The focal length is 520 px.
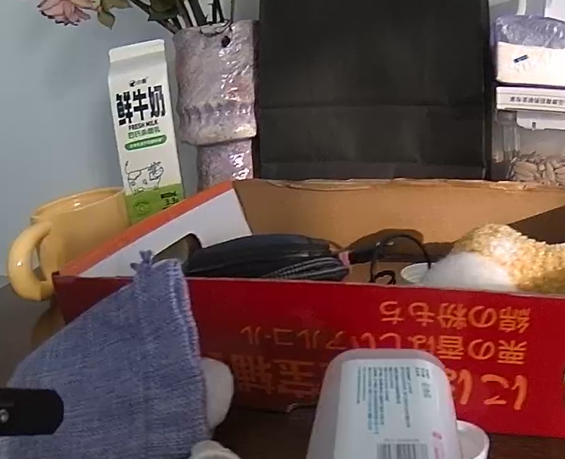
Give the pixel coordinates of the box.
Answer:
(449, 363)

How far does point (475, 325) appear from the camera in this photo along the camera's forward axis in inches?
7.42

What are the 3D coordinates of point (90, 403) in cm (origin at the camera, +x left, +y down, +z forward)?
(9.0, 7.3, 21.8)

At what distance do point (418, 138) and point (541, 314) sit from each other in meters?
0.376

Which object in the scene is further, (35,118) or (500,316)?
(35,118)

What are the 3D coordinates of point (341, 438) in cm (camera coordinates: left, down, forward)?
(-1.2, 4.4, 10.3)

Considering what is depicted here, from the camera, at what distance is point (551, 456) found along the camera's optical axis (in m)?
0.182

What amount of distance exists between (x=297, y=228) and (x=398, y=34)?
23.8cm

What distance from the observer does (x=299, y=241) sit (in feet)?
1.024

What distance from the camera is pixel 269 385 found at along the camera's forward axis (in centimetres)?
23.5

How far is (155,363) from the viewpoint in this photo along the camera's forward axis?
0.704 feet

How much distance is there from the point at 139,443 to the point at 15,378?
0.099 metres

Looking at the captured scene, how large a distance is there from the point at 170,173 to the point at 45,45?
48.6cm

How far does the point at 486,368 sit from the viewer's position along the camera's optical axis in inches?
7.58

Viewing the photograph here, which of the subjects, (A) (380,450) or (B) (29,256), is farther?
(B) (29,256)

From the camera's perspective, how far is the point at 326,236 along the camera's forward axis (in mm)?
448

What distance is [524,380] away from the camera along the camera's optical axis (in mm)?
188
